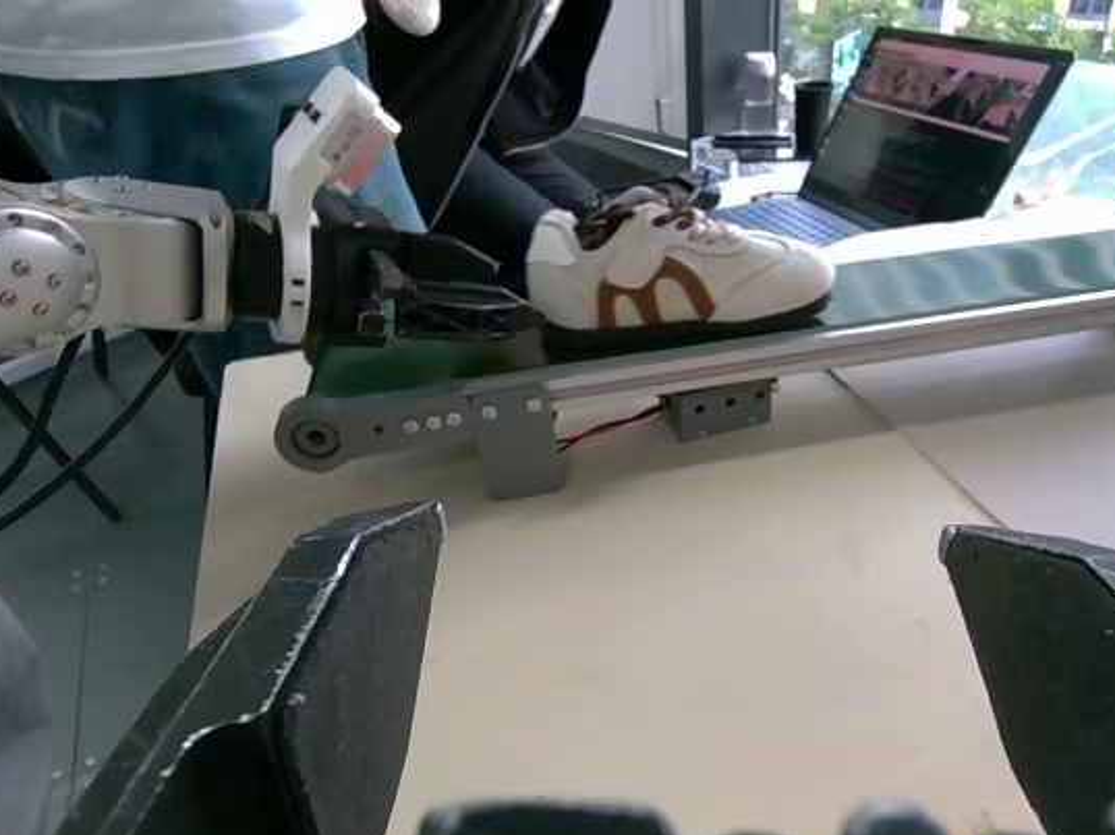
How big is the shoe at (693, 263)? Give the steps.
Physical size ~ 14.8 cm
Edges: (526, 274), (822, 256)
Size in pixels = sqrt((822 - 526)**2 + (274 - 256)**2) = 297 px
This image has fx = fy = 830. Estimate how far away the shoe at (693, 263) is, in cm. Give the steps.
Distance = focal length * physical size / size in pixels = 830 * 14.8 / 297 = 41.4 cm
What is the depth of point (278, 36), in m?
0.645
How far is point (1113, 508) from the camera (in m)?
0.376
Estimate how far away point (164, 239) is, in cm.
33.1
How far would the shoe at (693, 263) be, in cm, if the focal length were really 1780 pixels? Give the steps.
Distance = focal length * physical size / size in pixels = 1780 * 14.8 / 297 = 88.7 cm
